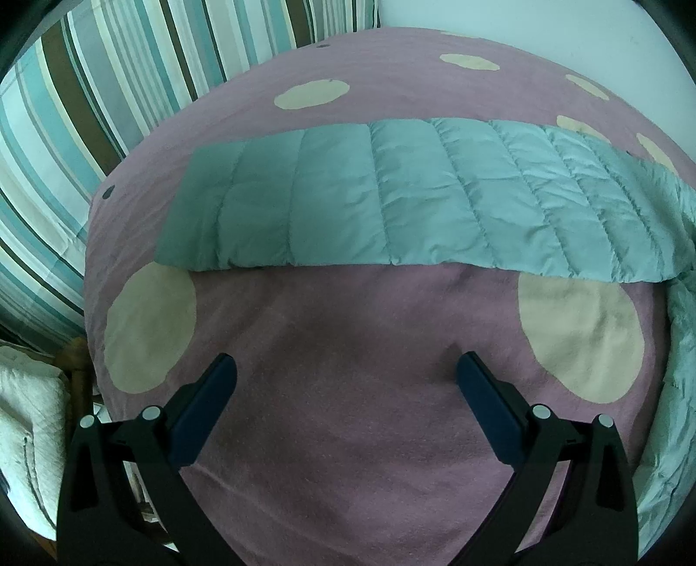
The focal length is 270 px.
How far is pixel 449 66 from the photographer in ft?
0.940

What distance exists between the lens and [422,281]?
0.130 m

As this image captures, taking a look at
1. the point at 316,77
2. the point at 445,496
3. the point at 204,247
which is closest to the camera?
the point at 445,496

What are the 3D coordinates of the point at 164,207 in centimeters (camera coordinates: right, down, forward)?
(-17.9, -7.4, 20.6)

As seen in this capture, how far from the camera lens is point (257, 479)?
0.094m

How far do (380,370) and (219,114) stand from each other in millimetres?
407

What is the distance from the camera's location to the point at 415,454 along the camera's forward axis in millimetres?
92

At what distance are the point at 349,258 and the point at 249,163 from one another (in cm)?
11.9

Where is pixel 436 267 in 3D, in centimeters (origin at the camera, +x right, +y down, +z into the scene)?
(4.5, -0.9, 13.3)

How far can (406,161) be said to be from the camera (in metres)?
0.158

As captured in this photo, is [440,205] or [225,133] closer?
[440,205]

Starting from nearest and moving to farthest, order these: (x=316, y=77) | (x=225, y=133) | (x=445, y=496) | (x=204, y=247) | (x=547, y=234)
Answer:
(x=445, y=496) < (x=547, y=234) < (x=204, y=247) < (x=225, y=133) < (x=316, y=77)

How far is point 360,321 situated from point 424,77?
1.095ft

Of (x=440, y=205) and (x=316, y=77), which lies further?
(x=316, y=77)

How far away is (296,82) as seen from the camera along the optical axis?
0.311 m

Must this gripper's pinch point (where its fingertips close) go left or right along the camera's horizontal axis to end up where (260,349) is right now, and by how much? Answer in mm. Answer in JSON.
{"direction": "left", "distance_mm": 44}

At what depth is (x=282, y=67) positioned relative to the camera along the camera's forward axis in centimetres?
39.0

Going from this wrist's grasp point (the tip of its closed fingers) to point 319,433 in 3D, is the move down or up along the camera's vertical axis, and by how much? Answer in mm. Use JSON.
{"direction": "down", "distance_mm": 30}

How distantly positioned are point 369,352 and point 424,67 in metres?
0.404

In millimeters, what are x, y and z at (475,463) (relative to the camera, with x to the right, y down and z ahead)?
(54, 76, 85)

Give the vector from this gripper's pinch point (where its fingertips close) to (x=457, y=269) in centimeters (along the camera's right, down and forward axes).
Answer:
(5.7, -4.2, 0.0)

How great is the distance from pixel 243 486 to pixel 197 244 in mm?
145

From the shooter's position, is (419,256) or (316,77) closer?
(419,256)

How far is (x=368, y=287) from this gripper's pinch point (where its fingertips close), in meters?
0.035

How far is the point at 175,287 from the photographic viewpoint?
0.153 metres

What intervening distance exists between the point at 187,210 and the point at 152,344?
0.098 metres

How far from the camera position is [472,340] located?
0.112m
